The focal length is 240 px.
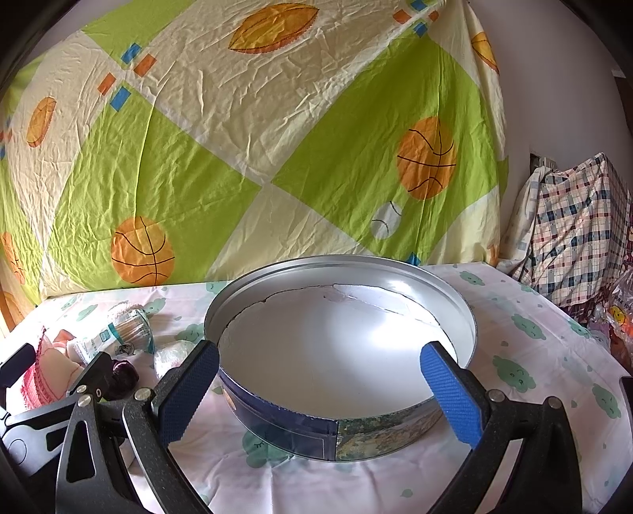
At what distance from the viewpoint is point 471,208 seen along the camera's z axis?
42.3cm

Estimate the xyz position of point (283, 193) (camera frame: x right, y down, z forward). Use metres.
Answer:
(-0.059, -0.130, 0.381)

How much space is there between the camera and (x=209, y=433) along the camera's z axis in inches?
6.24

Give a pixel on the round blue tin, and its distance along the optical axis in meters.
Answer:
(348, 423), 0.114 meters

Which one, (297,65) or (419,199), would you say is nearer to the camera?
(297,65)

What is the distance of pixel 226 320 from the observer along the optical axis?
264 millimetres

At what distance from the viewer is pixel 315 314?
325 millimetres

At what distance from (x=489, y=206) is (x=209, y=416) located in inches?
22.34

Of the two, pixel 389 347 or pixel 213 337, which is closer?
pixel 213 337

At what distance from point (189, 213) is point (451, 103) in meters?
0.527

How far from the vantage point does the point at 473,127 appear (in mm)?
352

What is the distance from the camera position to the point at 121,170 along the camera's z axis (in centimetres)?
28.3

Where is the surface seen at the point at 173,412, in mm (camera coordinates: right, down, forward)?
(-50, 48, 62)

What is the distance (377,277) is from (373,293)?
2.4 cm

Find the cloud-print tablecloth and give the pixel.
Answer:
[534,356]

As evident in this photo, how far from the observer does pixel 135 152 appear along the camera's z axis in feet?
0.914

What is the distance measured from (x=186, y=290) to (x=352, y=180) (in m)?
0.358

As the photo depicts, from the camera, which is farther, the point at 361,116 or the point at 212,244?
the point at 212,244

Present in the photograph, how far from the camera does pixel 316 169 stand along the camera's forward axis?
0.375 meters
